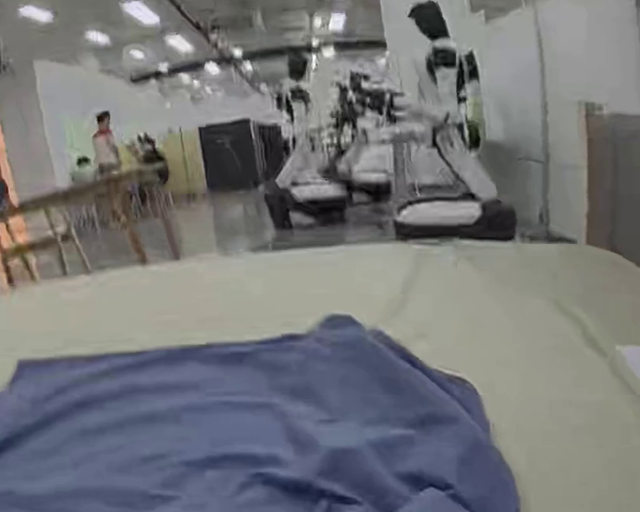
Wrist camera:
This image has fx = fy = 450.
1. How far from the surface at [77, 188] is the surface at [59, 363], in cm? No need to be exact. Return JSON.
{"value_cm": 155}
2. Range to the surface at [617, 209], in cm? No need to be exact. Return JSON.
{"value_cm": 93}
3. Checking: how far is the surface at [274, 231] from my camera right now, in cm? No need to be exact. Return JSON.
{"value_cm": 417}
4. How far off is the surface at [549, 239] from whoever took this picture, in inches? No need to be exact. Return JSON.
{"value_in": 124}
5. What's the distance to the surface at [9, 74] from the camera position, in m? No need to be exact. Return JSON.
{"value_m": 6.04}
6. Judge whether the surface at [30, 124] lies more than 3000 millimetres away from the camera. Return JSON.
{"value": true}
